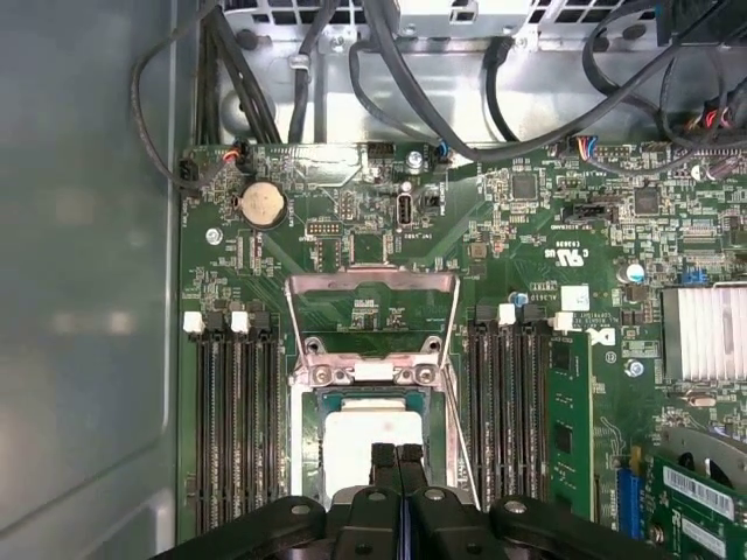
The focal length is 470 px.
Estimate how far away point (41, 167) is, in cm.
12.8
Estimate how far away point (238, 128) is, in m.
0.235
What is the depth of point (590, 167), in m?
0.218
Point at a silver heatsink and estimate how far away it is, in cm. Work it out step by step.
Position in the image: (704, 317)
Endpoints: (704, 288), (704, 380)
Apparent span = 380 - 288 = 92 px
Real span ~ 4.1 cm
Distance from the camera = focal length * real span / apparent span = 470 * 4.1 / 92 = 20.9 cm
